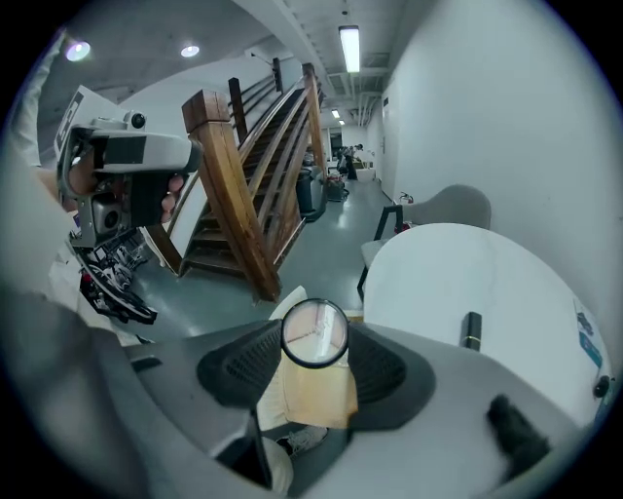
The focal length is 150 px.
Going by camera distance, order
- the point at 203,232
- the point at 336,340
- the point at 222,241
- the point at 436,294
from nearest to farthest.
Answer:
the point at 336,340
the point at 436,294
the point at 222,241
the point at 203,232

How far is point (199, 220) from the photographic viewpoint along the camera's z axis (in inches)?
65.03

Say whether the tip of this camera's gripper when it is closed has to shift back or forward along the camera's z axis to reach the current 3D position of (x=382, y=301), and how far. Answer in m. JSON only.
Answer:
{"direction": "forward", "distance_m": 0.076}

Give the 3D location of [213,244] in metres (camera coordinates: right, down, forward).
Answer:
(-1.174, -0.059, 1.494)

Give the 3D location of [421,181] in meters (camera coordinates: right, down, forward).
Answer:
(1.061, -0.680, 1.217)

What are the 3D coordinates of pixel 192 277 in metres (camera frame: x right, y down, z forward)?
(-1.436, 0.326, 1.401)

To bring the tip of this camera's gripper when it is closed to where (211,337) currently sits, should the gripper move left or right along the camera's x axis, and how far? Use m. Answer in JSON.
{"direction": "left", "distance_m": 0.044}

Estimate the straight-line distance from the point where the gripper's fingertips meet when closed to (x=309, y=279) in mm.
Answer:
1174

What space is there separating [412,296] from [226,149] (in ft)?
2.686

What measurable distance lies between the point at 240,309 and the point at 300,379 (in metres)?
0.974

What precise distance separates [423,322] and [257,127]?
4.056ft

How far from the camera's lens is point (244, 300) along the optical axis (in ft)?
3.679

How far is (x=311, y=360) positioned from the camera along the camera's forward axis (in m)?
0.083

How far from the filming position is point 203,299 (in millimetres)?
1148

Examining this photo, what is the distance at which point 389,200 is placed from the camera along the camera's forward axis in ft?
8.491

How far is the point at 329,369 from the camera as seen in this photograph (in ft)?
0.962

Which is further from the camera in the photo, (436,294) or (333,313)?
(436,294)

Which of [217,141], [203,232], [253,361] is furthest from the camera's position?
[203,232]

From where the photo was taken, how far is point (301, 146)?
1.704 m

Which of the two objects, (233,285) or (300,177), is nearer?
(233,285)

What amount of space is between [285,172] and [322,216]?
36.20 inches

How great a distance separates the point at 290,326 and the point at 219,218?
0.791 meters

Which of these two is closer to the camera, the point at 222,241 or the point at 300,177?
the point at 222,241

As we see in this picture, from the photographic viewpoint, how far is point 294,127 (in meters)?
1.351

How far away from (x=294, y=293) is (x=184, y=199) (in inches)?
84.49

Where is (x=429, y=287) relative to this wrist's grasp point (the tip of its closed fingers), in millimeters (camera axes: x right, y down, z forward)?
(178, 5, 77)

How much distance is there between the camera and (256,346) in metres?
0.068
